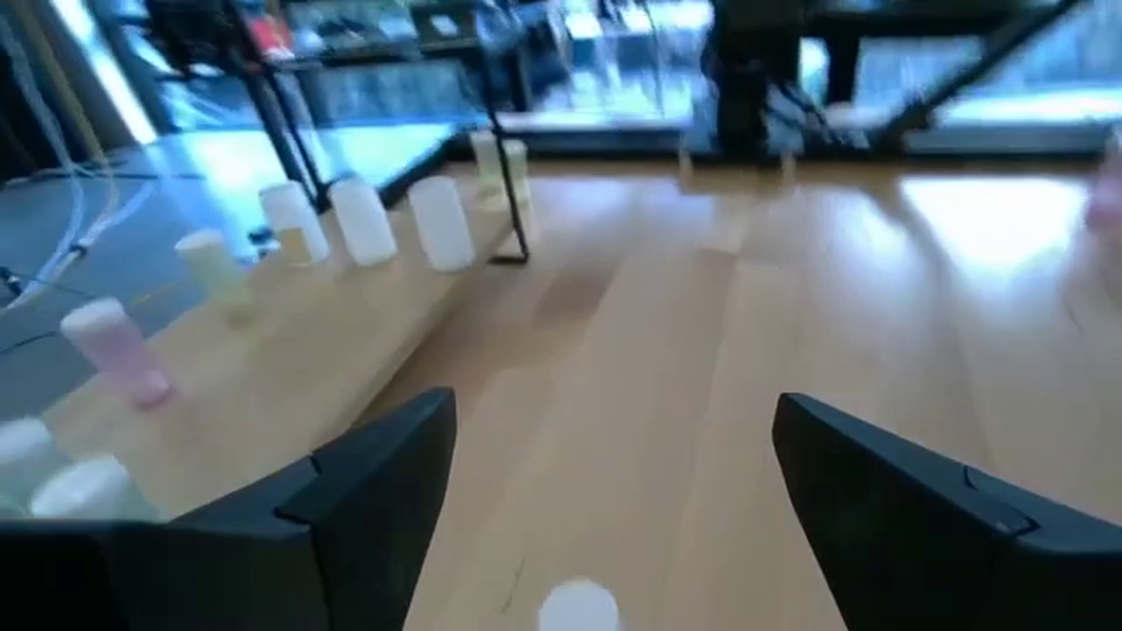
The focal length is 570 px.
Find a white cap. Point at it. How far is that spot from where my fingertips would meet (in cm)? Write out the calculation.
Where the fingertips would meet: at (618, 419), depth ≈ 11.0 cm
White cap: at (589, 602), depth ≈ 19.0 cm
Forward = object depth - fingertip depth = 19.0 - 11.0 = 8.0 cm
Right of the fingertips ≈ -0.2 cm
Down from the fingertips ≈ 7.6 cm
Total distance = sqrt(forward^2 + right^2 + down^2) = sqrt(8.0^2 + (-0.2)^2 + 7.6^2) = 11.0 cm
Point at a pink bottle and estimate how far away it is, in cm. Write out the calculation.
Pixel: (99, 330)
Opposite edges: (81, 307), (164, 396)
Size in the image = sqrt((164 - 81)^2 + (396 - 307)^2) = 122 px
Real size ≈ 6.5 cm
Depth = focal length * real size / size in the image = 570 * 6.5 / 122 = 30.4 cm
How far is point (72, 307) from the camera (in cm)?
238.7
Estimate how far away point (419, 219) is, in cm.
38.7
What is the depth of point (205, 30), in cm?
206.5
